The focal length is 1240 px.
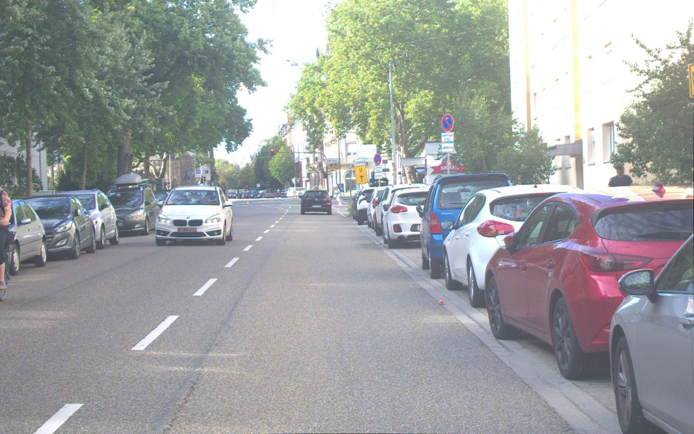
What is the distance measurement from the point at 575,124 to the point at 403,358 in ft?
147

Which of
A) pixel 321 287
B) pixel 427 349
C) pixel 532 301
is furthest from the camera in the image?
pixel 321 287

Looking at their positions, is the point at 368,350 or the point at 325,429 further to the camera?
the point at 368,350

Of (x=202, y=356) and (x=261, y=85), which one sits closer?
(x=202, y=356)

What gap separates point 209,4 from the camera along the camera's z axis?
6398cm

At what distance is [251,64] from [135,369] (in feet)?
186

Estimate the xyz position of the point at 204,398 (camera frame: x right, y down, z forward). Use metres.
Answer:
(-1.05, 1.38, 9.27)

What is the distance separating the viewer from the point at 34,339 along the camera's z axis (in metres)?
12.5

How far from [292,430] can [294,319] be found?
6.50m

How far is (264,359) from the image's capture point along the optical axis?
11.1m

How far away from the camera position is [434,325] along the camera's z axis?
13.7 meters

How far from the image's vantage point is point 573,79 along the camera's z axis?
54366mm

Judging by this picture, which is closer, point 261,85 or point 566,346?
point 566,346

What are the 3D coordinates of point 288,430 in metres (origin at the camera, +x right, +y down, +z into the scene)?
(-0.36, 1.39, 7.98)

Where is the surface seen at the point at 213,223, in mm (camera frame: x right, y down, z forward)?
(-3394, 277, 32113)

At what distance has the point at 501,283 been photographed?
12.5 meters

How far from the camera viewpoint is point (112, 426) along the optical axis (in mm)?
8097

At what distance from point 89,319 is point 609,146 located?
3398 cm

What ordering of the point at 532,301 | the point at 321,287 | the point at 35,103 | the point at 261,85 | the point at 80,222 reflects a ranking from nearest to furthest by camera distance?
the point at 532,301 < the point at 321,287 < the point at 80,222 < the point at 35,103 < the point at 261,85

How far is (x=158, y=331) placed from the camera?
1324 cm

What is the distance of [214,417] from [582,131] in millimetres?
45418

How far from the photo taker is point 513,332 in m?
12.0

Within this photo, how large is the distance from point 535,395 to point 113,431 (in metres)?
3.17
